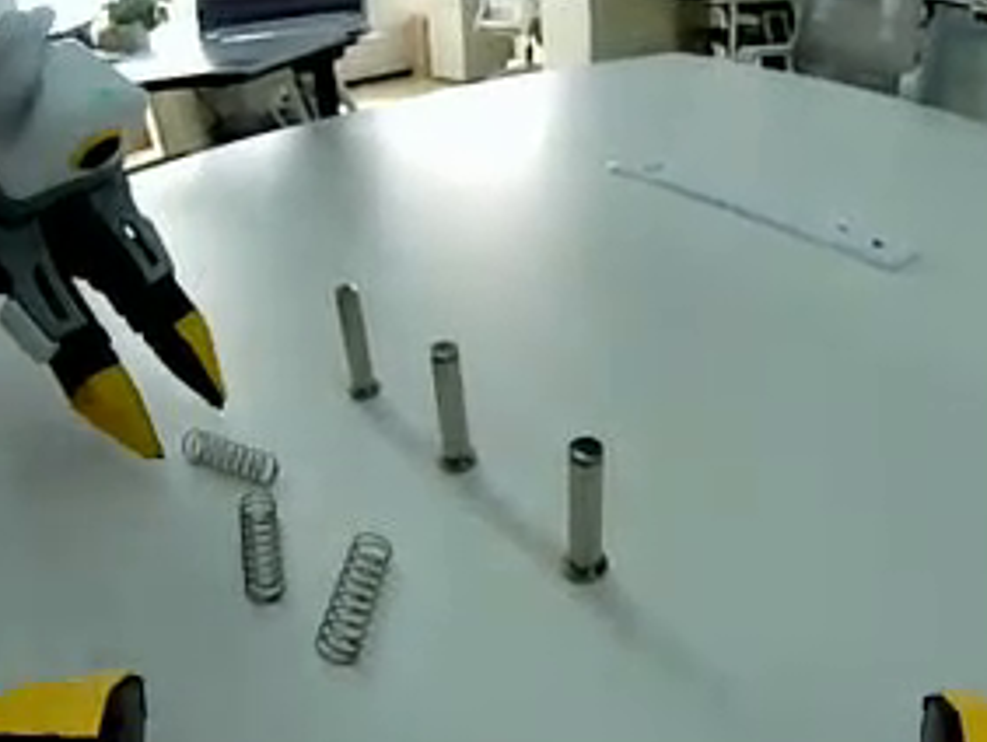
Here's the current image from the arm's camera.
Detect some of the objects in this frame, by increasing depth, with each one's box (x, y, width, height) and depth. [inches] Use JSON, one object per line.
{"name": "metal pin", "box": [564, 438, 45, 146], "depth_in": 9.4}
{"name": "metal spring", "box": [315, 532, 77, 133], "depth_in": 9.9}
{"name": "metal spring", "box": [238, 486, 49, 120], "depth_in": 11.1}
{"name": "metal pin", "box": [430, 340, 46, 132], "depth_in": 12.0}
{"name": "metal spring", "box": [182, 427, 98, 59], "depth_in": 12.6}
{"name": "metal pin", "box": [336, 284, 42, 115], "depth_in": 14.6}
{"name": "white plastic strip", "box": [606, 161, 311, 109], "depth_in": 20.6}

